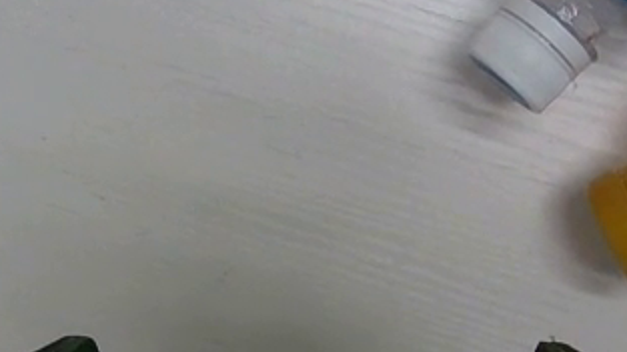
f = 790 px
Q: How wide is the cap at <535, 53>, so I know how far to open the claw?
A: approx. 0.028 m
